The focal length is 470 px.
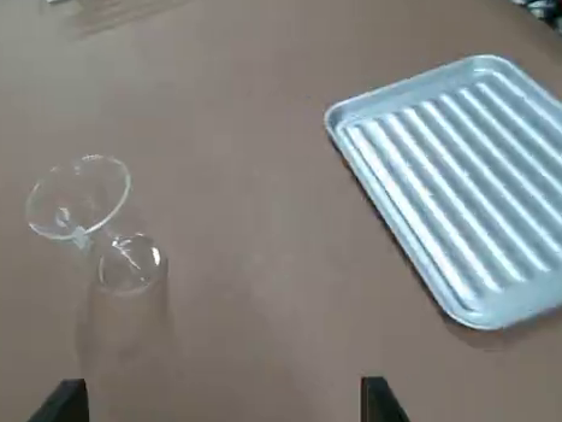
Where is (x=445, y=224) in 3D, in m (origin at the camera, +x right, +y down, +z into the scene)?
(0.134, 0.011, 0.387)

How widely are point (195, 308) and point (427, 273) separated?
0.598 feet

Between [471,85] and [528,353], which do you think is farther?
[471,85]

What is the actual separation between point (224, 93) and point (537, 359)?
39.2 centimetres

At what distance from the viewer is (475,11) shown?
0.559 m

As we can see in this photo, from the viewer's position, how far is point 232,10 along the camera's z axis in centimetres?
63.4

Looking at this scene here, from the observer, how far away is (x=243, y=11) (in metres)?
0.630

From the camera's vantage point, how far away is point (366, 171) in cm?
42.7

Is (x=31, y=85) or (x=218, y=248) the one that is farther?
(x=31, y=85)

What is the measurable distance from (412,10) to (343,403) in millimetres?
473

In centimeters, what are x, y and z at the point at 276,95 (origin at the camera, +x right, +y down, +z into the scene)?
(-0.6, -12.6, 51.3)

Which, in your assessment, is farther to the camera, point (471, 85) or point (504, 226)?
point (471, 85)

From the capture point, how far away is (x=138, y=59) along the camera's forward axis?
0.594 meters

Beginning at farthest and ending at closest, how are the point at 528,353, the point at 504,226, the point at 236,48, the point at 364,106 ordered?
the point at 236,48, the point at 364,106, the point at 504,226, the point at 528,353

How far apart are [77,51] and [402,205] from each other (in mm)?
493

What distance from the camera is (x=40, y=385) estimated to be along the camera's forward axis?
342 millimetres

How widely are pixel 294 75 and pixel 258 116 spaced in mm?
74

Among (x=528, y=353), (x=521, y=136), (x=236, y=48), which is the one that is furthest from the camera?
(x=236, y=48)

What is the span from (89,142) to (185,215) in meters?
0.168

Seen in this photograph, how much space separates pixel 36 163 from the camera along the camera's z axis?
1.631 ft

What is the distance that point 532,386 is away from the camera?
306mm

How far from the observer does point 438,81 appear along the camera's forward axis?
0.486m

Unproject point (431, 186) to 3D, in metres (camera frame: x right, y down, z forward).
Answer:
(0.130, -0.021, 0.411)
